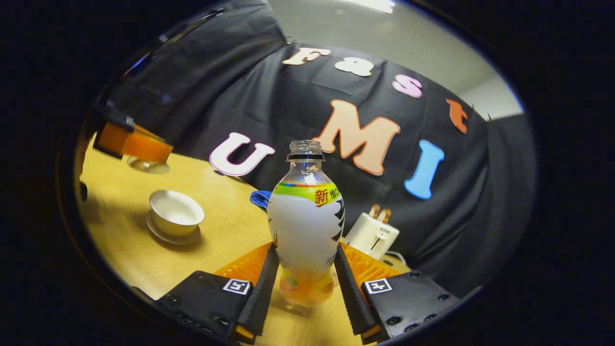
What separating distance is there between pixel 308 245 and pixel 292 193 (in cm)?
4.7

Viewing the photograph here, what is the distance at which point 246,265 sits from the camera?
3.70 inches

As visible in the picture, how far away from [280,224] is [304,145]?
0.069 metres

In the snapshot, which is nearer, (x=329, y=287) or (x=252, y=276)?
(x=252, y=276)

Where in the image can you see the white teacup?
[176, 214]

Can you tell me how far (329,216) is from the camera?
10.7 cm

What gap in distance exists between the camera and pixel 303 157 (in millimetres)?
112

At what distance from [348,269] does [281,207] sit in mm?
75

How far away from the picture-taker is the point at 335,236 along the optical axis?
0.112 meters

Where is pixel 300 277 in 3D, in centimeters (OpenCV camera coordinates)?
(-0.7, 10.4, 11.2)

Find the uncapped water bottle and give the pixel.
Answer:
(306, 226)

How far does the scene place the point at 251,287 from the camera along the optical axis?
0.066 m

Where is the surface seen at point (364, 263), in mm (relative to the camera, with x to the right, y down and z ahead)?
(46, 80, 99)

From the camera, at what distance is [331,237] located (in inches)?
4.33

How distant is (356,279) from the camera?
0.263ft

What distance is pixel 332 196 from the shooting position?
0.112 metres

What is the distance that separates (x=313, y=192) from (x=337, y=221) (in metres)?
0.033

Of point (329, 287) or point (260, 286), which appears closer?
point (260, 286)
